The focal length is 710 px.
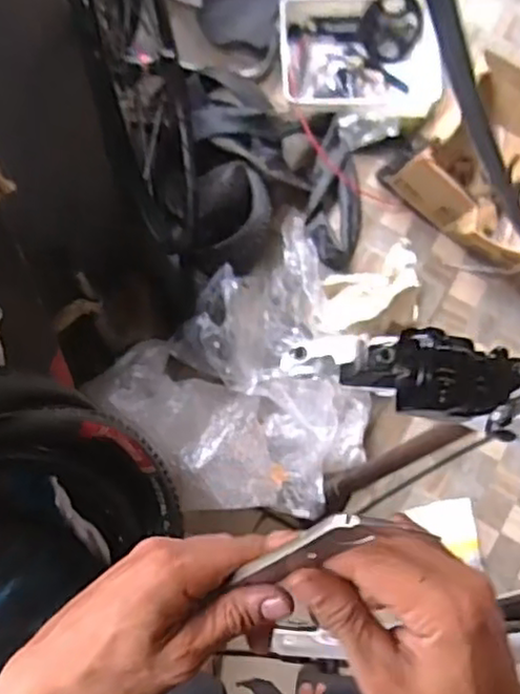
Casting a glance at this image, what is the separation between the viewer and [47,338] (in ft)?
3.427

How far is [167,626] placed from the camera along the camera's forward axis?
314mm

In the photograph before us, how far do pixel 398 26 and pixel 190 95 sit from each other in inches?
19.46

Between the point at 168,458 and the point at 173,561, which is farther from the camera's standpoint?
the point at 168,458

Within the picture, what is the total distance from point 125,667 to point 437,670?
0.141 metres

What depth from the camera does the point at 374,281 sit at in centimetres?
143.6

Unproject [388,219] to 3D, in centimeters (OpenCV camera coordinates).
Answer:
(27.4, -26.0, 161.6)

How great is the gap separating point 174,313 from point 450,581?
3.608 ft

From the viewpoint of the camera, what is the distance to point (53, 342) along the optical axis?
1.061 metres

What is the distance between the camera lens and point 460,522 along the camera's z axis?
52.82 inches

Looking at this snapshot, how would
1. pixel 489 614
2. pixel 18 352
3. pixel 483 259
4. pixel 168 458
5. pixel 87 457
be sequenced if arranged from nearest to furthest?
pixel 489 614
pixel 87 457
pixel 18 352
pixel 168 458
pixel 483 259

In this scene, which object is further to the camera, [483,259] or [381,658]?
[483,259]

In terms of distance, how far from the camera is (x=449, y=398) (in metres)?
0.343

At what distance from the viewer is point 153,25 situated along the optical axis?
1391 mm

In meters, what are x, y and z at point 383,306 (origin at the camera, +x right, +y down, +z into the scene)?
(0.240, -0.069, 1.424)

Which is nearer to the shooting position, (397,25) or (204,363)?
(204,363)

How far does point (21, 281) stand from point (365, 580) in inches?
28.47

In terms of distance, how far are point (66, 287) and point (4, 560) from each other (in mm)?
433

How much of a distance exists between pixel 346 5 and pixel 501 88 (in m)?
0.400

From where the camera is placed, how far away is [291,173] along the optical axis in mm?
1576

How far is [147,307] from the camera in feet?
4.973

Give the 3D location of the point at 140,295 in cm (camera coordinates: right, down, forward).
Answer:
(-24.8, -9.7, 149.3)

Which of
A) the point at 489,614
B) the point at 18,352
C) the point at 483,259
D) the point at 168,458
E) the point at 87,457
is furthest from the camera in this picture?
the point at 483,259
